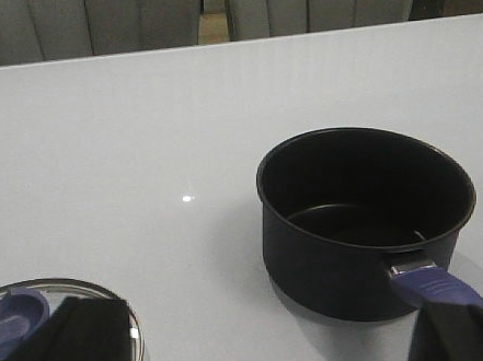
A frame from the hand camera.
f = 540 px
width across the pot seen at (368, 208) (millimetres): 153
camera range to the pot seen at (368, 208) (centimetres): 52
